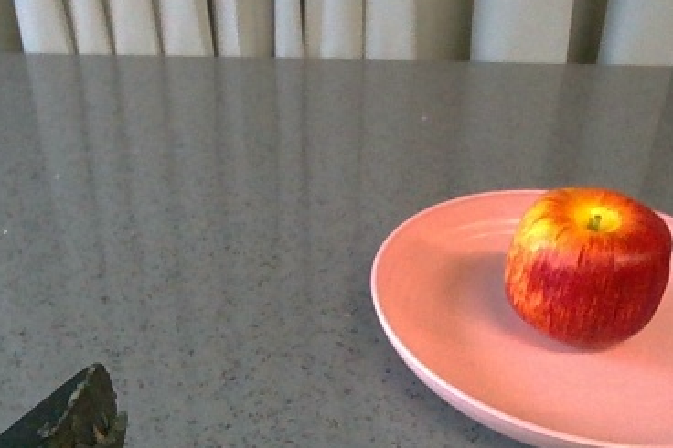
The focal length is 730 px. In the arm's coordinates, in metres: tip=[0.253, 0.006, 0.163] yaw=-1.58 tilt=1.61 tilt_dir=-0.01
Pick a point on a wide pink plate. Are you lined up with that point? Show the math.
Wide pink plate: at (642, 401)
Spot straight below the gripper: below the image
Gap right in the image ≈ 0.124 m
Gap up in the image ≈ 0.159 m
Image right, in the arm's axes = (cos(yaw), sin(yaw)) = (cos(-1.58), sin(-1.58)) = (-0.009, -1.000)
Image up, in the arm's axes = (-sin(yaw), cos(yaw)) = (1.000, -0.009)
Move = gap right × image right + gap up × image up = 0.124 × (-0.009, -1.000) + 0.159 × (1.000, -0.009) = (0.158, -0.125) m
New position = tip + move = (0.253, 0.006) + (0.158, -0.125) = (0.411, -0.119) m
Length of the move = √(0.158² + (-0.125)²) = 0.201 m
Lined up (within 0.02 m)? 0.201 ≥ 0.02, so no
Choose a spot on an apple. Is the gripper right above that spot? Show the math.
Apple: at (589, 255)
Spot straight below the gripper: below the image
Gap right in the image ≈ 0.095 m
Gap up in the image ≈ 0.180 m
Image right, in the arm's axes = (cos(yaw), sin(yaw)) = (cos(-1.58), sin(-1.58)) = (-0.009, -1.000)
Image up, in the arm's axes = (-sin(yaw), cos(yaw)) = (1.000, -0.009)
Move = gap right × image right + gap up × image up = 0.095 × (-0.009, -1.000) + 0.180 × (1.000, -0.009) = (0.179, -0.097) m
New position = tip + move = (0.253, 0.006) + (0.179, -0.097) = (0.432, -0.091) m
Length of the move = √(0.179² + (-0.097)²) = 0.204 m
Lined up (within 0.02 m)? 0.204 ≥ 0.02, so no
